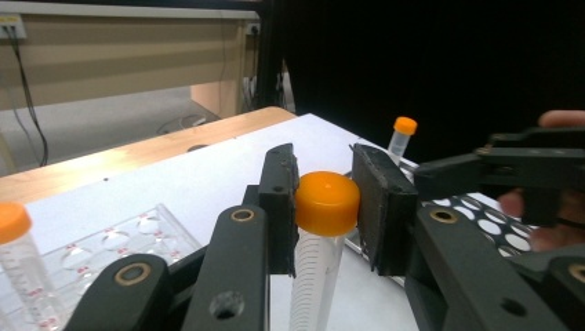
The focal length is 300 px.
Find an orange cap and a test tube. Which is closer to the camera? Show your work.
Orange cap: pixel (15, 219), depth ≈ 15.1 cm
Test tube: pixel (327, 192), depth ≈ 8.8 cm
Compare the depths: 8.8 < 15.1
Closer to the camera: test tube
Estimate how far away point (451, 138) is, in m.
1.029
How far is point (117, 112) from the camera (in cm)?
202.5
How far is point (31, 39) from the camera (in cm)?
111.9
